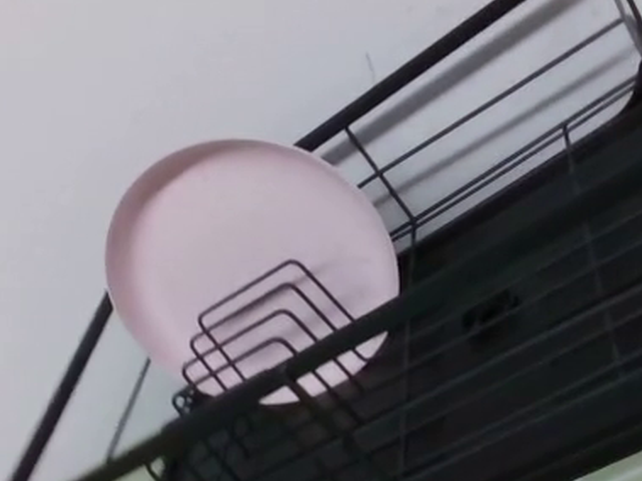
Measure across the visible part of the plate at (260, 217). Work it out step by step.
True size: about 17.6 cm
Edge pixels: (122, 317), (351, 186)
Size in pixels = sqrt((351 - 122)^2 + (317 - 186)^2) = 264 px
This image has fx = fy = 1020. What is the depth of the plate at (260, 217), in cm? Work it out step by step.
Distance from the camera = focal length * true size / size in pixels = 1020 * 17.6 / 264 = 68.0 cm
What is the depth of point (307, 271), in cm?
65.2
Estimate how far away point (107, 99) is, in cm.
69.9
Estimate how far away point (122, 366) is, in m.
0.83
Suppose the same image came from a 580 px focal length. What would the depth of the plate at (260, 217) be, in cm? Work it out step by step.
Distance from the camera = focal length * true size / size in pixels = 580 * 17.6 / 264 = 38.7 cm
